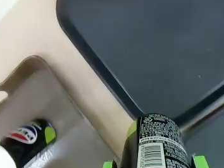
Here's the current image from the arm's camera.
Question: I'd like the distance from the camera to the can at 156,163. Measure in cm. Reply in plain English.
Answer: That's 11.0cm.

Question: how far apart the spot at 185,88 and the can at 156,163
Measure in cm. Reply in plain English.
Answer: 20.9cm or so.

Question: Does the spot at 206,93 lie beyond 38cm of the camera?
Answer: nope

